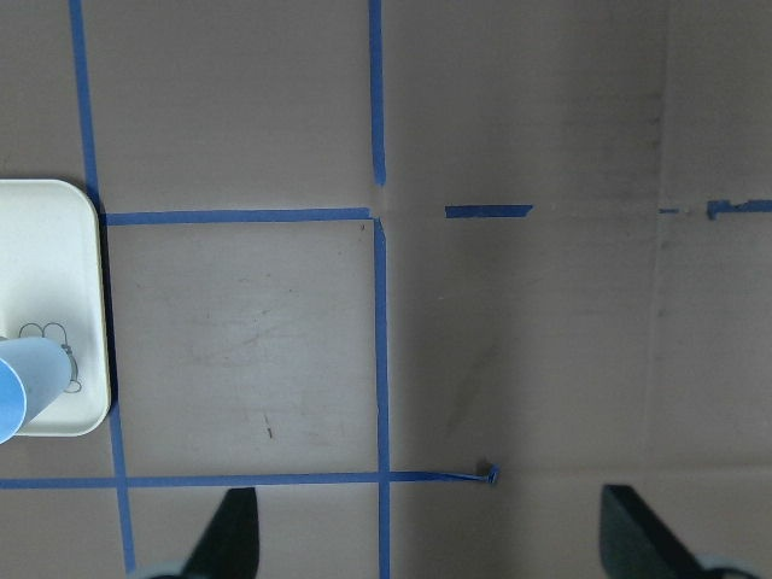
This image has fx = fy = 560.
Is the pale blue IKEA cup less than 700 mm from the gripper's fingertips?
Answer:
Yes
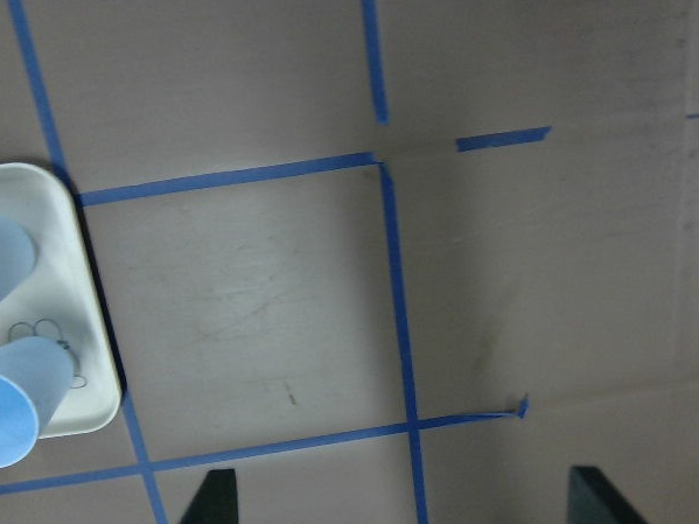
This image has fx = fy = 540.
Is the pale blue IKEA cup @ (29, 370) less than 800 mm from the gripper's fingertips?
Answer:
Yes
